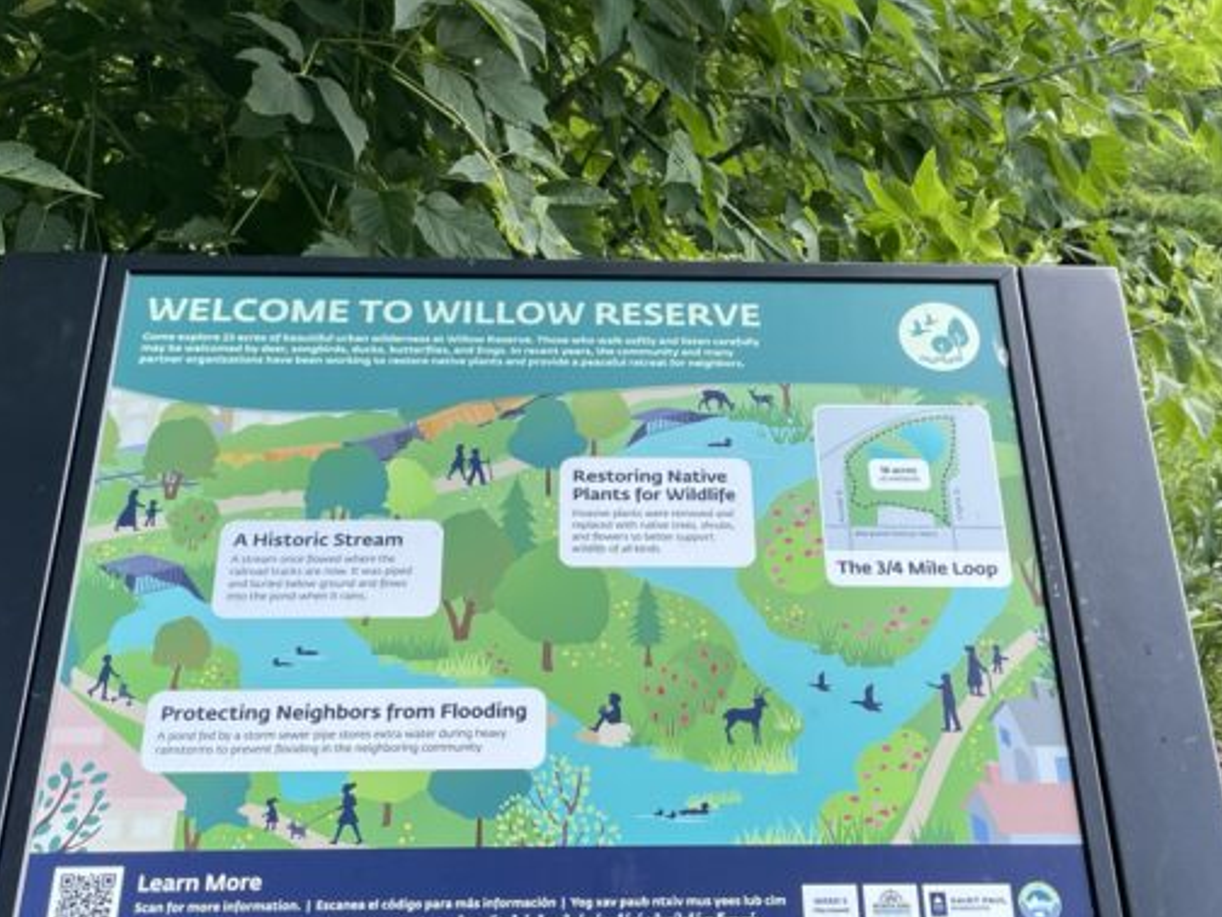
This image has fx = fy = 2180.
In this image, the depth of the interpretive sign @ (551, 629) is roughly 5.3 feet.
